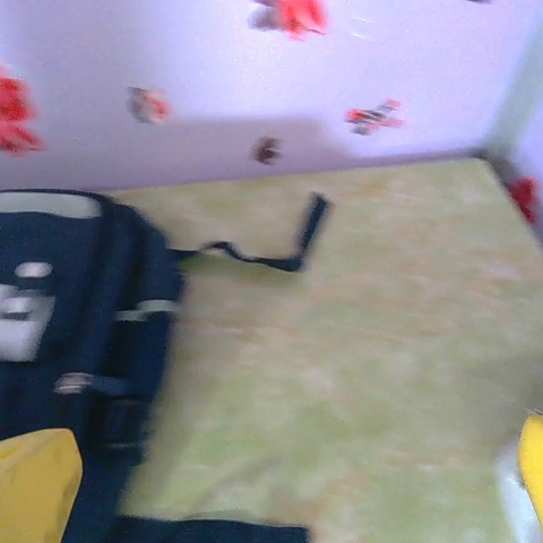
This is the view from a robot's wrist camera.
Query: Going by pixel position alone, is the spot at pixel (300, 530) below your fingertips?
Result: Yes.
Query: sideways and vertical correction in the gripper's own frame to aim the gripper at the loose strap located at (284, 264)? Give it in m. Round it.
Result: The sideways and vertical offset from the gripper's axis to the loose strap located at (284, 264) is 0.01 m to the left and 0.11 m down.
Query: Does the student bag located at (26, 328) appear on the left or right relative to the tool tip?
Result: Relative to my fingers, the student bag located at (26, 328) is on my left.
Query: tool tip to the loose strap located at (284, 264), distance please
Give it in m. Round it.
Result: The loose strap located at (284, 264) is located 0.37 m from the end effector's fingertips.
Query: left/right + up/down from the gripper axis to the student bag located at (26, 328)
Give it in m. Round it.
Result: The sideways and vertical offset from the gripper's axis to the student bag located at (26, 328) is 0.19 m to the left and 0.09 m down.
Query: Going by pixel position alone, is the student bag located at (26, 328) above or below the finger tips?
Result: In the image, the student bag located at (26, 328) is above the finger tips.
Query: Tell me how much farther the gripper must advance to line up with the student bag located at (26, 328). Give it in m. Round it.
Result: Projected onto the approach axis, the distance from the fingertips to the student bag located at (26, 328) comes to 0.19 m.
